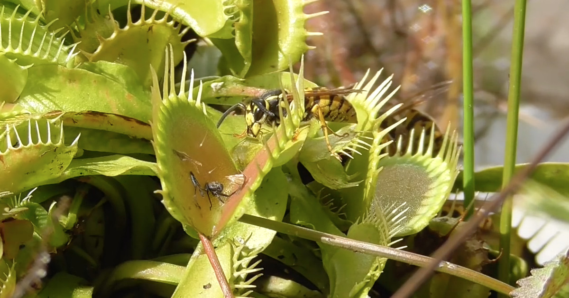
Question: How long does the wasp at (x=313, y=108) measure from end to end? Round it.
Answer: About 0.02 m

